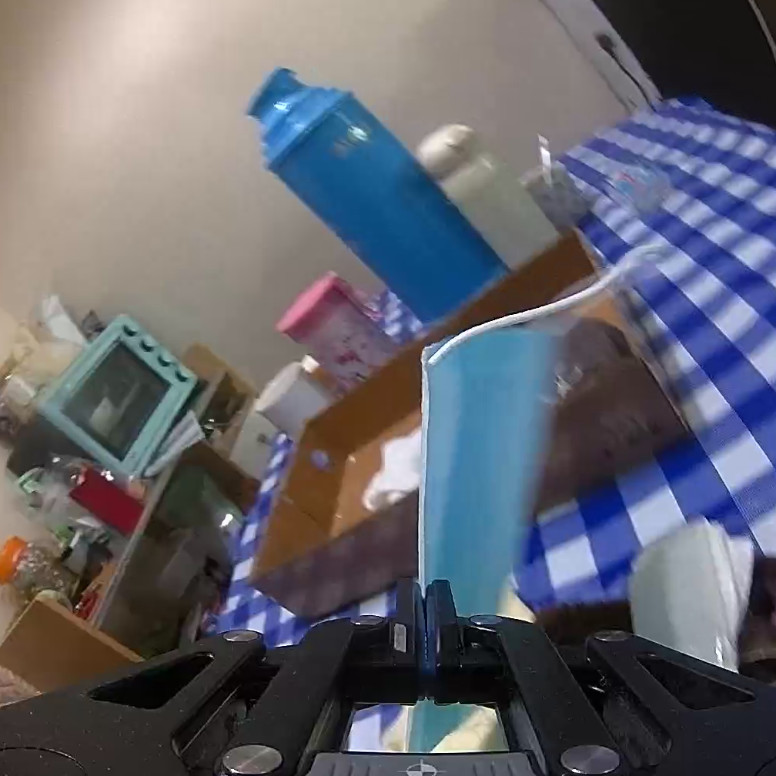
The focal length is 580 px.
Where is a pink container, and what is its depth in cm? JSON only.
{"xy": [338, 328], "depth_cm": 65.1}
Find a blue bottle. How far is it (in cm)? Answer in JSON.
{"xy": [376, 207], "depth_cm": 55.1}
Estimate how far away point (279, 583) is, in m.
0.434
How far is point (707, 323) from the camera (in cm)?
35.9
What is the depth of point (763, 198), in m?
0.393
